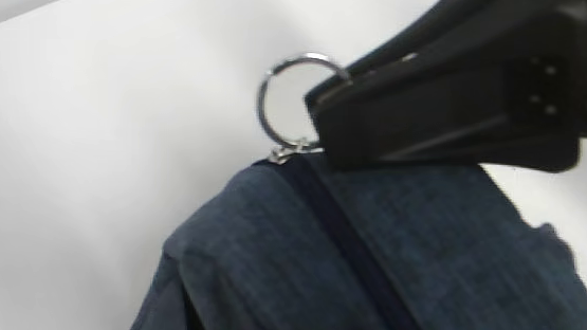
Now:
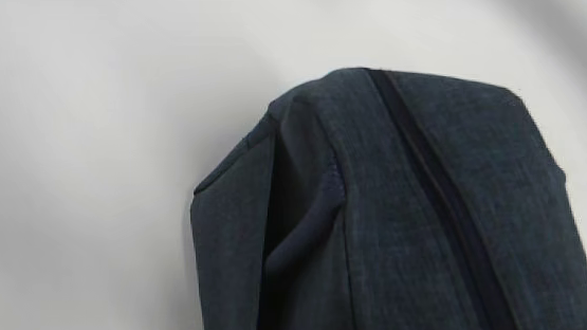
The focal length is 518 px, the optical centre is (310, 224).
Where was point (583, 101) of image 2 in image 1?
[582, 185]
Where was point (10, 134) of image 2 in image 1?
out of view
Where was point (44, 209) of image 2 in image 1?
out of view
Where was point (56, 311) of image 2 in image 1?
out of view
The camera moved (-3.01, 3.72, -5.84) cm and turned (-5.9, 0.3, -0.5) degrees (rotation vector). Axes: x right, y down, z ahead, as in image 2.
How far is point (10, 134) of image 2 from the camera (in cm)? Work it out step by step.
Match in image 1: out of view, so can't triangulate
Depth ≈ 35.8 cm
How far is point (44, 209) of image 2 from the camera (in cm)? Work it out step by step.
Match in image 1: out of view, so can't triangulate
Depth ≈ 34.9 cm
